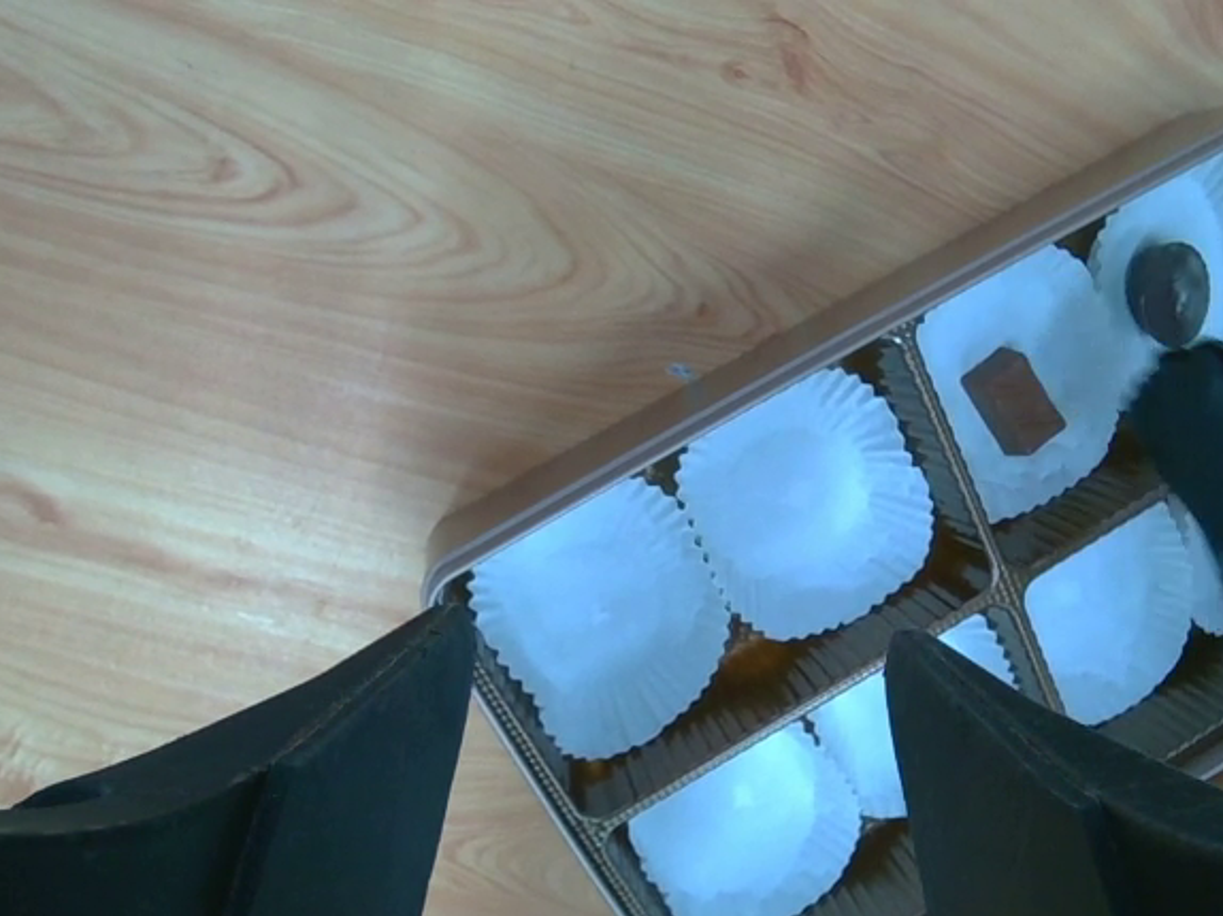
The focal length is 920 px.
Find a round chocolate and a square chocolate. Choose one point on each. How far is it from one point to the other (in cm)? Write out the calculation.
Round chocolate: pixel (1170, 292), depth ≈ 31.5 cm
Square chocolate: pixel (1013, 401), depth ≈ 31.8 cm
Offset in the image plane ≈ 6.5 cm
Depth offset = 31.8 - 31.5 = 0.3 cm
Distance = √(offset in the image plane² + depth offset²) = √(6.5² + 0.3²) = 6.5 cm
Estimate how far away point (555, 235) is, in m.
0.287
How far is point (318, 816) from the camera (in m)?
0.088
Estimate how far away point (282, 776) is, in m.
0.080
